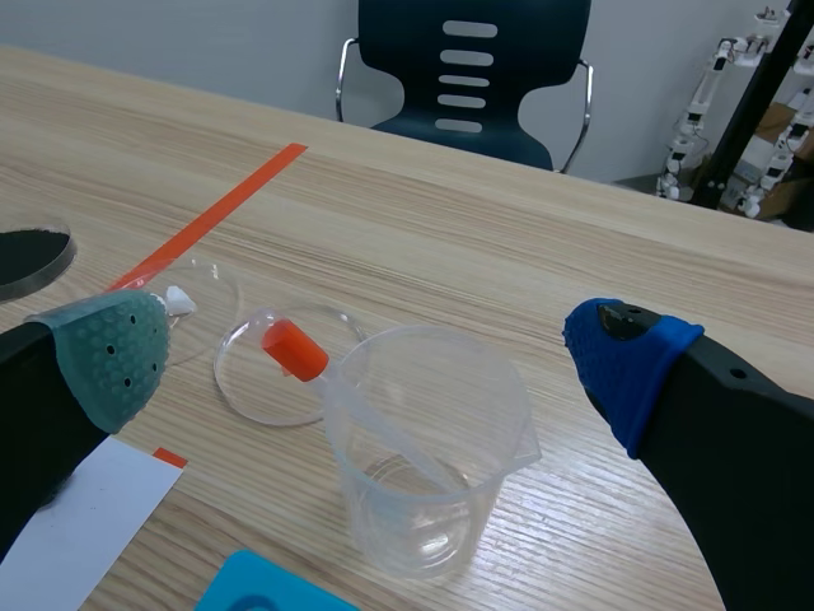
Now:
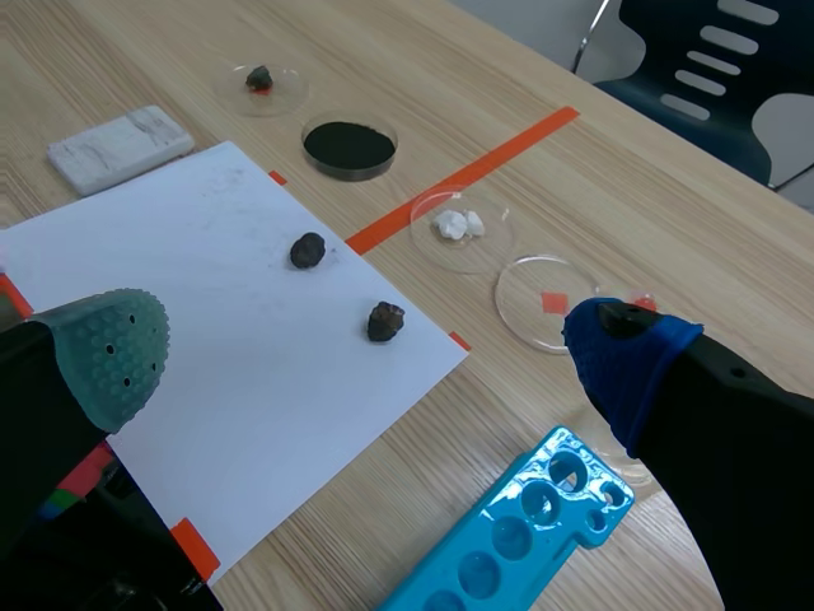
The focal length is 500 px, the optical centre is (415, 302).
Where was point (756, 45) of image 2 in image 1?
[490, 56]
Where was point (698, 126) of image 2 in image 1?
[475, 138]
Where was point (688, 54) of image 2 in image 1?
[440, 79]
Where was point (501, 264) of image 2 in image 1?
[222, 336]
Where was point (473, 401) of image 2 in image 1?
[195, 537]
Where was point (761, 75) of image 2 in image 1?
[507, 81]
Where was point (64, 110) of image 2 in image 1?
out of view
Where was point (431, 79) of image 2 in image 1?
[126, 157]
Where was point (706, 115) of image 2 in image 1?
[479, 127]
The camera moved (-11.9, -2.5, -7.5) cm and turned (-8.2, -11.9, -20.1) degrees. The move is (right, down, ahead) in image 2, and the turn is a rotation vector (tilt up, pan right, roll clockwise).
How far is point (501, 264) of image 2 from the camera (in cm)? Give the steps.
In image 1: (222, 336)
Lens distortion: small
With the camera's turn undone = (222, 336) rotated by (8.2, 11.9, 20.1) degrees = (343, 218)
Shift in x = 343 − 501 = -158 px
Pixels from centre = 343 − 415 = -72 px
Depth = (focal length × move right − pixels from centre × move ahead) ÷ shift = (500 × (-11.9) − (-72) × (-7.5)) ÷ (-158) = (-5950 − 540) ÷ (-158) = -6490 ÷ (-158) = 41.1 cm
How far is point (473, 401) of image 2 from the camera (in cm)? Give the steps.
In image 1: (195, 537)
Lens distortion: small
With the camera's turn undone = (195, 537) rotated by (8.2, 11.9, 20.1) degrees = (268, 381)
Shift in x = 268 − 473 = -205 px
Pixels from centre = 268 − 415 = -147 px
Depth = (focal length × move right − pixels from centre × move ahead) ÷ shift = (500 × (-11.9) − (-147) × (-7.5)) ÷ (-205) = (-5950 − 1102.5) ÷ (-205) = -7052.5 ÷ (-205) = 34.4 cm
